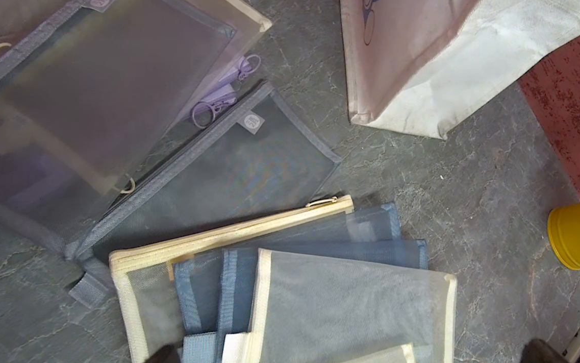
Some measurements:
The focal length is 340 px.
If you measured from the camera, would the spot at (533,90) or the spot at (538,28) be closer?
spot at (538,28)
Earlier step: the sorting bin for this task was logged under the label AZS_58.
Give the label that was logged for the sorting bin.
AZS_58
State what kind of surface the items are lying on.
They are lying on a grey, stone-patterned surface.
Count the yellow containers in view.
One
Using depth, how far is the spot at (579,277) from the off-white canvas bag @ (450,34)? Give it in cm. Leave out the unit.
44.3
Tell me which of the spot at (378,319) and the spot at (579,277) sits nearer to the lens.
spot at (378,319)
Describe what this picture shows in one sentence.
Several zippered mesh pouches with grey, cream and blue trim lie spread out near a whitish bag, with part of a yellow object at the right edge.
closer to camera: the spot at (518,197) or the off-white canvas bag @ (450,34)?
off-white canvas bag @ (450,34)
